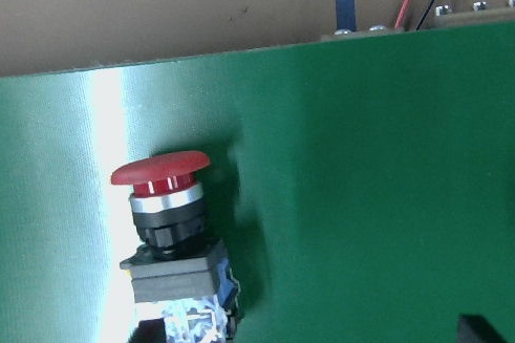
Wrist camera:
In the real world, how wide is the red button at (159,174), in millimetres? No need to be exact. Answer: Roughly 15 millimetres.
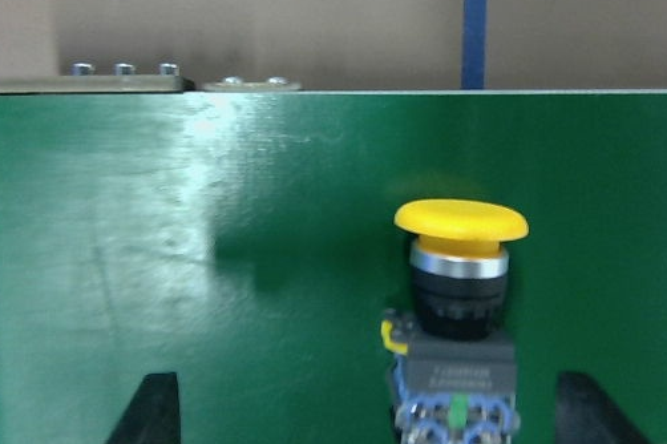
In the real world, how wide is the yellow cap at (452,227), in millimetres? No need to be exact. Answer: Roughly 19 millimetres.
